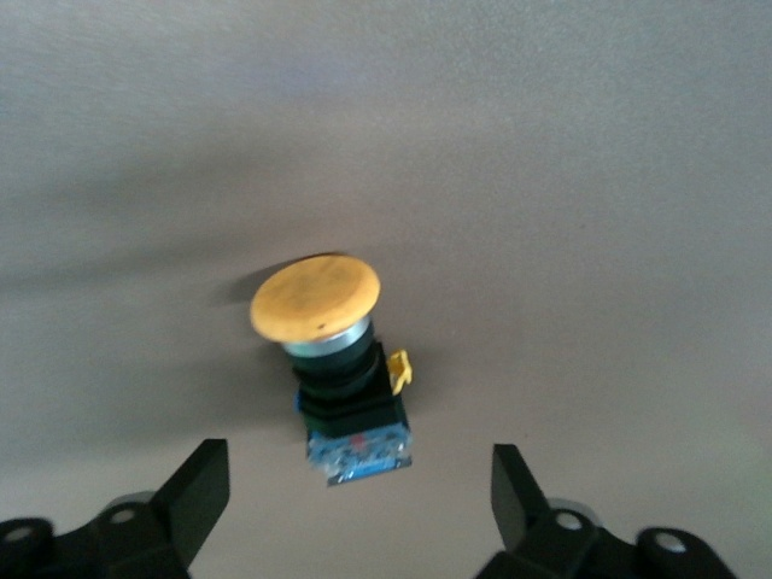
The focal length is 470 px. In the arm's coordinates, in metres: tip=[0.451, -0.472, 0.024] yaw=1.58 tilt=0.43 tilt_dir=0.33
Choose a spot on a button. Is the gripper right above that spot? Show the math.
Button: pixel (339, 373)
Going straight down, the gripper lands at: (359, 466)
Gap right in the image ~ -0.004 m
Gap up in the image ~ 0.042 m
Image right, in the arm's axes = (cos(yaw), sin(yaw)) = (cos(1.58), sin(1.58)) = (-0.009, 1.000)
Image up, in the arm's axes = (-sin(yaw), cos(yaw)) = (-1.000, -0.009)
Move = gap right * image right + gap up * image up = -0.004 * (-0.009, 1.000) + 0.042 * (-1.000, -0.009) = (-0.042, -0.004) m
New position = tip + move = (0.451, -0.472) + (-0.042, -0.004) = (0.409, -0.476) m
Length of the move = sqrt((-0.042)**2 + (-0.004)**2) = 0.042 m
Lined up (within 0.02 m)? 0.042 >= 0.02, so no
